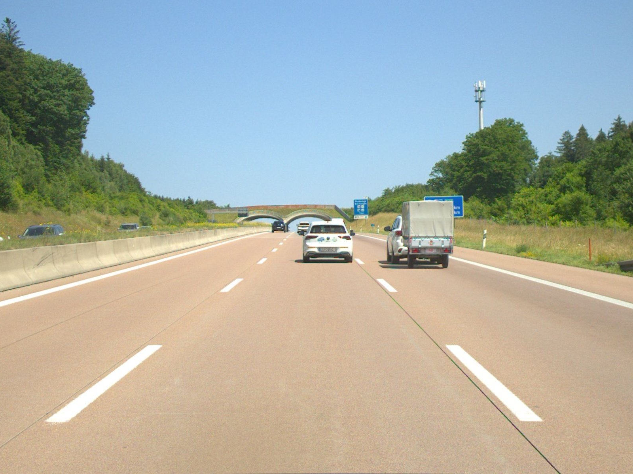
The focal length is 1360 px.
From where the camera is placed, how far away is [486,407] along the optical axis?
10.8 metres

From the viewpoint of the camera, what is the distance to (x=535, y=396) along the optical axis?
1141 centimetres

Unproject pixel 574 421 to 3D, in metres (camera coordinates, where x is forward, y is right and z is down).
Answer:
(10.00, 1.91, 1.35)

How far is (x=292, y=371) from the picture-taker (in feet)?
43.4

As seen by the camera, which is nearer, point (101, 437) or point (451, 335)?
point (101, 437)

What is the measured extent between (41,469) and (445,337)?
9506 mm

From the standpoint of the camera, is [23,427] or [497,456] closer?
[497,456]

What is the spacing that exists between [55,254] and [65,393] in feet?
72.8

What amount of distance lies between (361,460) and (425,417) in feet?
6.35

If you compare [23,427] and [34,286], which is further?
[34,286]

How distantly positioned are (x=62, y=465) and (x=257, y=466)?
1182mm

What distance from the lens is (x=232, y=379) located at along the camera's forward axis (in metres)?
12.5

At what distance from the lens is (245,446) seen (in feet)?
29.5

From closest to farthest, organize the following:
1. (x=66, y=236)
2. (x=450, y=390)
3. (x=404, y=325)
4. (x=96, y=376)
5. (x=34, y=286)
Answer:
1. (x=450, y=390)
2. (x=96, y=376)
3. (x=404, y=325)
4. (x=34, y=286)
5. (x=66, y=236)

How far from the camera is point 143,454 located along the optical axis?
8637mm

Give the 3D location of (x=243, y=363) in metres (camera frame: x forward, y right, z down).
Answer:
(13.84, -0.75, 1.29)

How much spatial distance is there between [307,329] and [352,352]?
3049 millimetres

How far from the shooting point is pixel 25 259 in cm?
3003

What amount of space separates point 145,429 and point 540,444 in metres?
2.76

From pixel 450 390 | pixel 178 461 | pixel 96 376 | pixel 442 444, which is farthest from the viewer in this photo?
pixel 96 376

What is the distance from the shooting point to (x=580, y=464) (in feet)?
27.2

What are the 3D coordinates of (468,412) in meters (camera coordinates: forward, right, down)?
(10.52, 1.18, 1.35)

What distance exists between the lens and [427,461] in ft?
27.4
